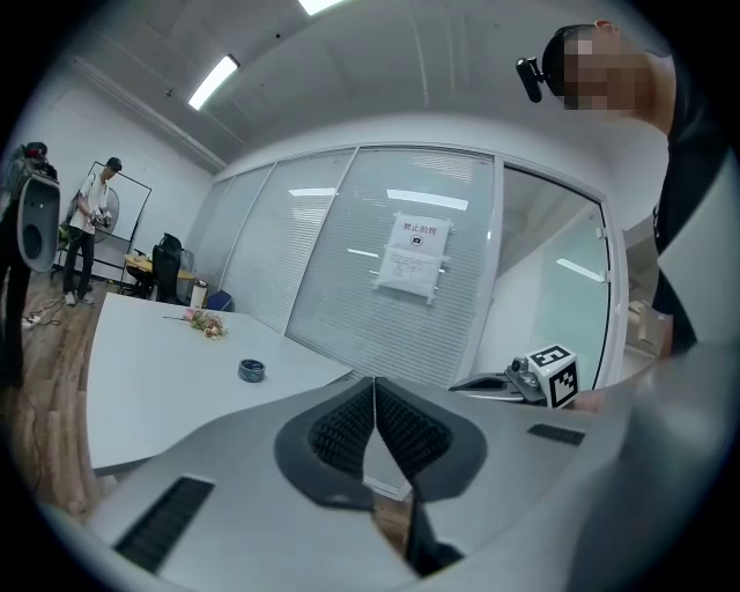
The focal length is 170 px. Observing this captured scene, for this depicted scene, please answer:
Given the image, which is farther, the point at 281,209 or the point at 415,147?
the point at 281,209

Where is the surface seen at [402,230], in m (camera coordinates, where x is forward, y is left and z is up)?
(0.981, -0.186, 0.375)

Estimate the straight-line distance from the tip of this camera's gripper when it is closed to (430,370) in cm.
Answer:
84.8

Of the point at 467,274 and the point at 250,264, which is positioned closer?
the point at 467,274

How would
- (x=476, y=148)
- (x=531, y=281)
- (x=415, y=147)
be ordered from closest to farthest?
(x=531, y=281), (x=476, y=148), (x=415, y=147)

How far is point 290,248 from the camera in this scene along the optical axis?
1239 millimetres

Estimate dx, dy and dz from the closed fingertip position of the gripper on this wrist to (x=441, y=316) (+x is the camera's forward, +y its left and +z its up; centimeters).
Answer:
(75.4, -35.4, -6.1)

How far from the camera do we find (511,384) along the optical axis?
21.3 cm

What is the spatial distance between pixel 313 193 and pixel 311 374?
1337mm

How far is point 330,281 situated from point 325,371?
1.791ft

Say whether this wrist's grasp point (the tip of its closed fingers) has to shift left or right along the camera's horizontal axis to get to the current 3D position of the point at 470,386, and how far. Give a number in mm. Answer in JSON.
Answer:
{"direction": "right", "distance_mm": 157}

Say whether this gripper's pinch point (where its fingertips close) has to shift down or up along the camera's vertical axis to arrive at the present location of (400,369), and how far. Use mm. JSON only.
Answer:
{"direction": "down", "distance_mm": 344}

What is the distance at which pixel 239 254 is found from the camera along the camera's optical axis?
4.759 ft

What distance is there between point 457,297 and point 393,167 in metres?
1.027

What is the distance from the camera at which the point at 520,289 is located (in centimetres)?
82.2

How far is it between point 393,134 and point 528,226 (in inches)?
51.19

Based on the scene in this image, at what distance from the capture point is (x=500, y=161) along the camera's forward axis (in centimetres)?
86.3

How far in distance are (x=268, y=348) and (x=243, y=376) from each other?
0.347 m

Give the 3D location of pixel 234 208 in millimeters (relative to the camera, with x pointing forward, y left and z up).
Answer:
(1704, 1700, 1064)

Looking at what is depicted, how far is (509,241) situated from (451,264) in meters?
0.441

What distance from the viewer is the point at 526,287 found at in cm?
81.3

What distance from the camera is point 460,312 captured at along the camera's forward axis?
838 mm

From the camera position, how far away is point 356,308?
1.001 meters

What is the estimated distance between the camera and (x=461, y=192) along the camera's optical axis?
3.057ft

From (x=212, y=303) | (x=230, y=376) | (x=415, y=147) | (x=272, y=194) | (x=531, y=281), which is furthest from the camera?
(x=272, y=194)

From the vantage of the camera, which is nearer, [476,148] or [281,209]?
[476,148]

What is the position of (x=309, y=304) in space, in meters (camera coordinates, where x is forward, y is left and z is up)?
(1.098, 0.404, -0.068)
